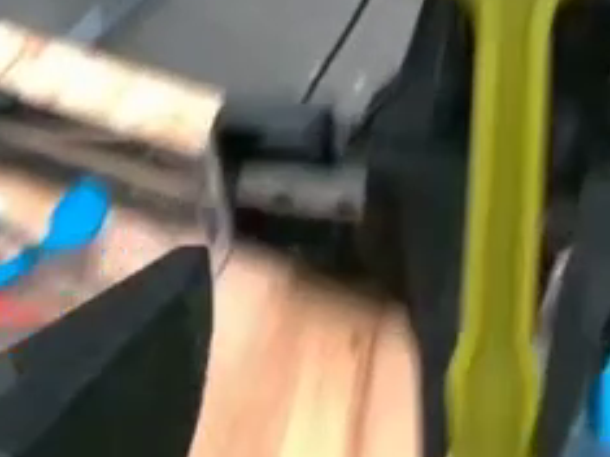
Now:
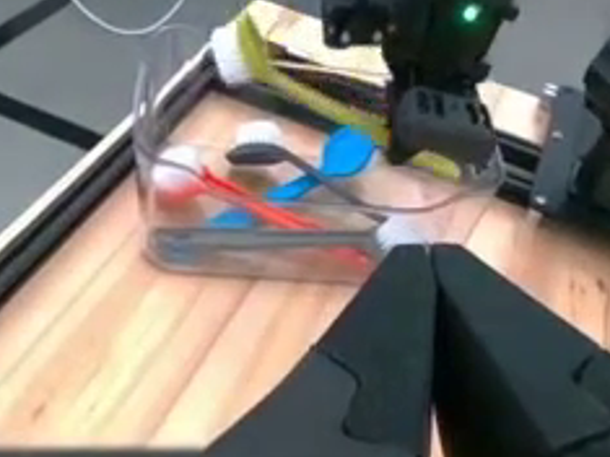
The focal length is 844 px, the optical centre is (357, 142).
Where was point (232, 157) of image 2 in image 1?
out of view
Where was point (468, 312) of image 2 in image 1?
on the gripper
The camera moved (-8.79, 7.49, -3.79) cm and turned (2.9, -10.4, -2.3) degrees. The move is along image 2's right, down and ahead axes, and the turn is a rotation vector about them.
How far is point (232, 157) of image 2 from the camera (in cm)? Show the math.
In image 1: out of view, so can't triangulate
Depth by eye ≈ 66.2 cm
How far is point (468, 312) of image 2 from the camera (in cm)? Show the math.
In image 1: it moves with the camera, so can't triangulate
Depth by eye ≈ 8.4 cm
